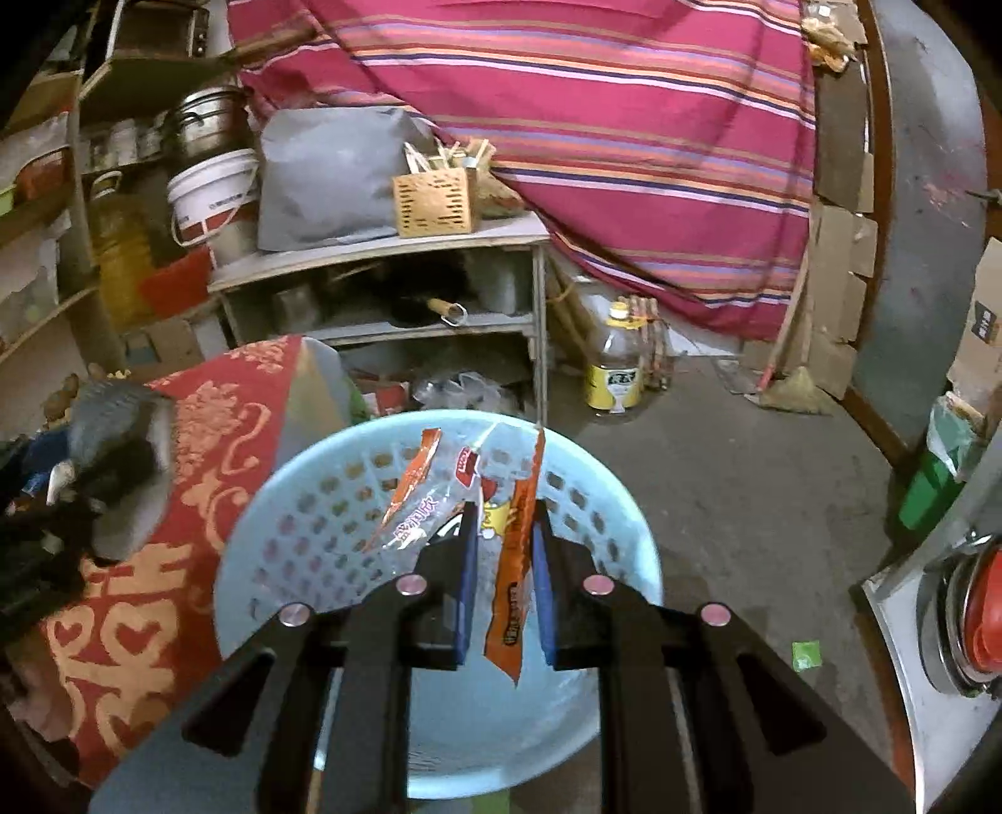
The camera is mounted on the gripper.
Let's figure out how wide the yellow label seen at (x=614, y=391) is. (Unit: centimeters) 15.0 cm
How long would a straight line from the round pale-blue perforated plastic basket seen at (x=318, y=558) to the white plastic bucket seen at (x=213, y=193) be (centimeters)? 102.5 cm
